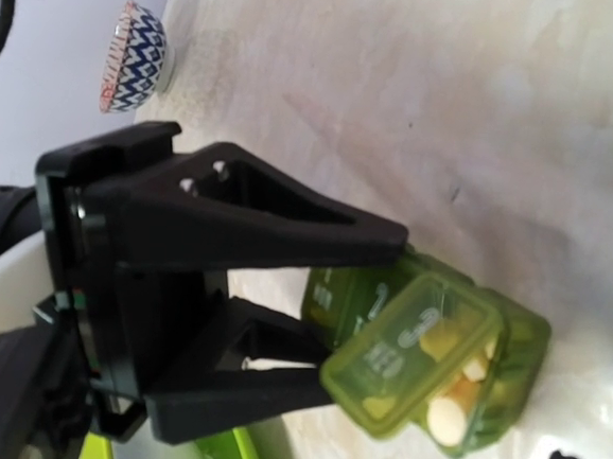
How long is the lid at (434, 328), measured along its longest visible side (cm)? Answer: 4.0 cm
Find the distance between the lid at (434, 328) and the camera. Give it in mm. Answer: 121 mm
